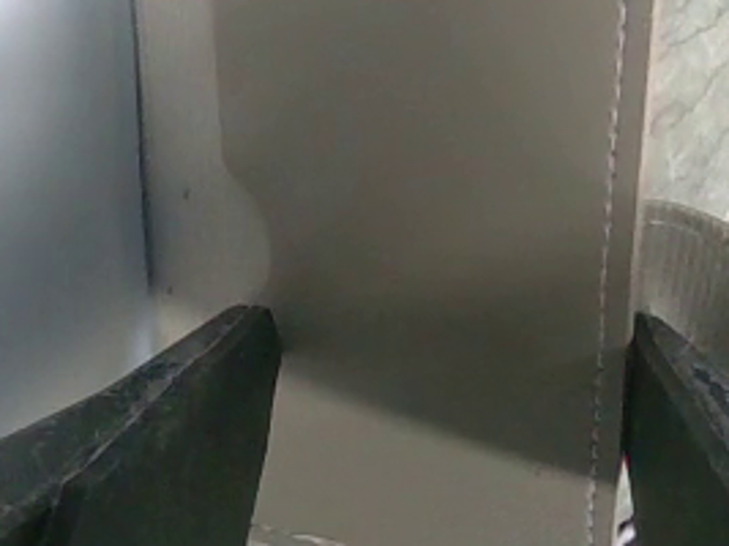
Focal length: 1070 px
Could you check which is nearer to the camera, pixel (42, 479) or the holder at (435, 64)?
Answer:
Pixel (42, 479)
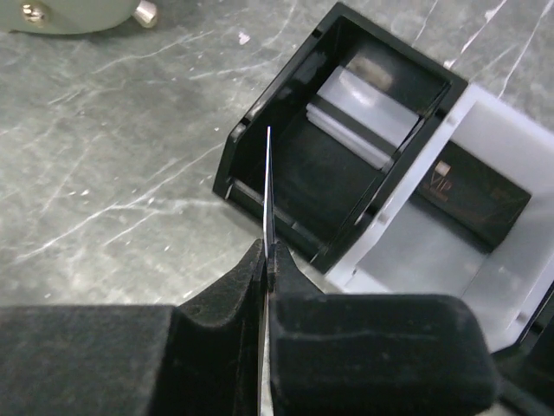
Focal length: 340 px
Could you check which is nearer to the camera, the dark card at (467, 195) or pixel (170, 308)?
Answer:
Pixel (170, 308)
